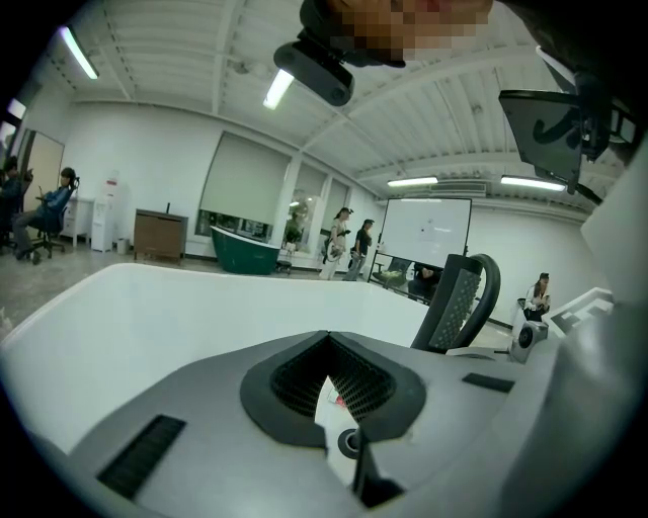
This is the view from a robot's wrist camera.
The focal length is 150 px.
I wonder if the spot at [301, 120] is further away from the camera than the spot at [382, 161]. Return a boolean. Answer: false
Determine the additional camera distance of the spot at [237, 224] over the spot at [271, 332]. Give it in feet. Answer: 6.9
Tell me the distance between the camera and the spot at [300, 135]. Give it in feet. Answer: 8.5
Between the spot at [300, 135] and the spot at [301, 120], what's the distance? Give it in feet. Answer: 1.5
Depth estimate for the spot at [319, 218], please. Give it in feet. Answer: 12.3
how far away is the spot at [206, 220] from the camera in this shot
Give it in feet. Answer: 7.9
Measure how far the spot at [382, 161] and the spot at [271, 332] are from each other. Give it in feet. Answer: 12.0
